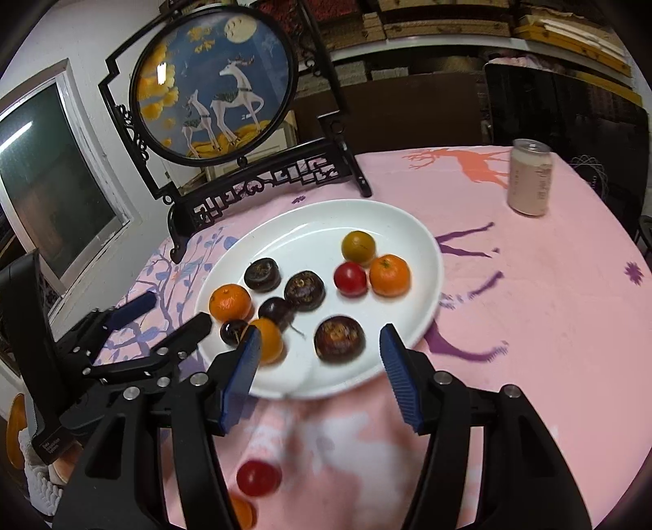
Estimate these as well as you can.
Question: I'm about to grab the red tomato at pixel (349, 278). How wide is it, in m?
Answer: 0.030m

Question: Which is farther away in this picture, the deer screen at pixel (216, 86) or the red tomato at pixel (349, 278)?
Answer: The deer screen

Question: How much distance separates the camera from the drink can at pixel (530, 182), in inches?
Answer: 8.3in

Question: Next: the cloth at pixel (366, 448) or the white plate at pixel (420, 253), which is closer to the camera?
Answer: The cloth

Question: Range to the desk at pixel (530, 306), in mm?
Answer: 164mm

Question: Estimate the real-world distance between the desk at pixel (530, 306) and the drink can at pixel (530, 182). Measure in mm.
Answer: 157mm

